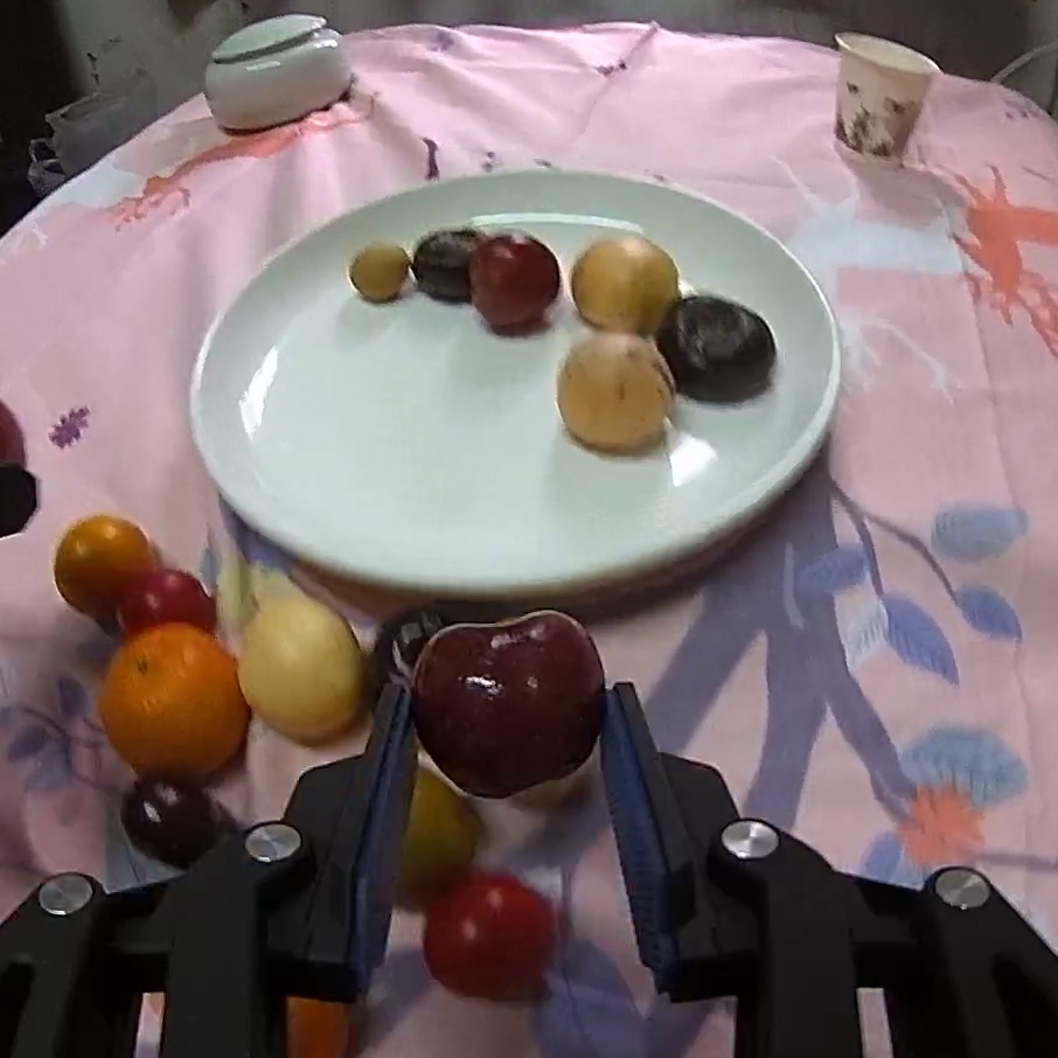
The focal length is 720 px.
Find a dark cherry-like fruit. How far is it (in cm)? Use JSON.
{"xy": [507, 702], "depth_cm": 11.2}
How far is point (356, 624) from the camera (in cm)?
22.8
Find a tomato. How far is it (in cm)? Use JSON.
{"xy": [487, 928], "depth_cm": 14.4}
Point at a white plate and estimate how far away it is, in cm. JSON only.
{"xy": [396, 444], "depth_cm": 26.8}
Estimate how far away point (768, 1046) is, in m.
0.044
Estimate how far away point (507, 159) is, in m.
0.428
